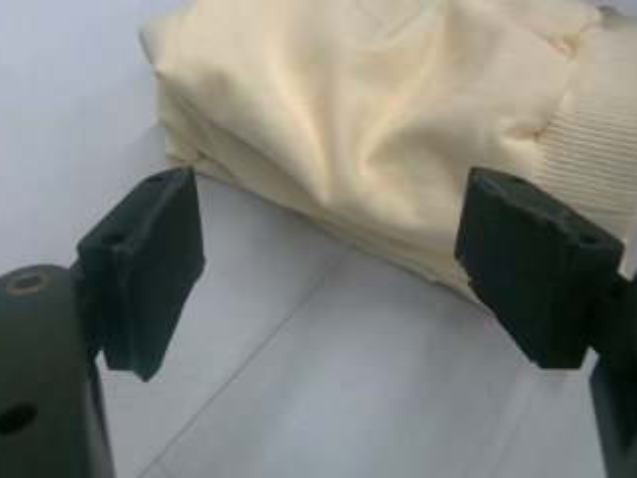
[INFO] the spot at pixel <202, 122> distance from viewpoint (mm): 168
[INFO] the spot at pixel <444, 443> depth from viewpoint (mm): 158
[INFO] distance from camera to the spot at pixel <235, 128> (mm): 140
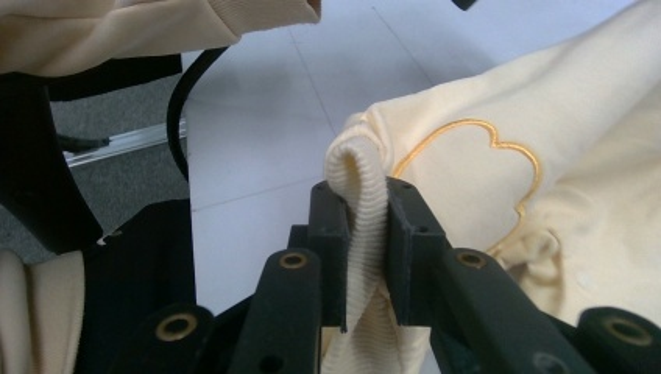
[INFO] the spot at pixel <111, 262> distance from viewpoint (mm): 276
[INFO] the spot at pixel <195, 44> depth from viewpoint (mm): 246
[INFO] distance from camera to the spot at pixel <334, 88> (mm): 284
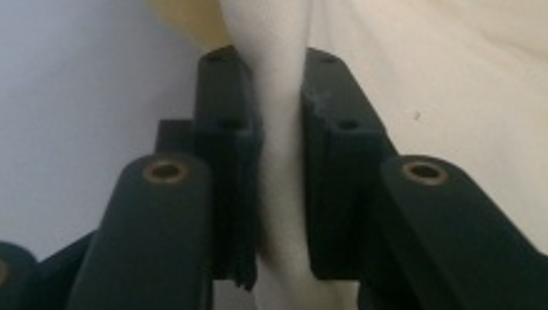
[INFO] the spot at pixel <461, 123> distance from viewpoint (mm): 188
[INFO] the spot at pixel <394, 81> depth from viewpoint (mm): 186
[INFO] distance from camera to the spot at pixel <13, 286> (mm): 60
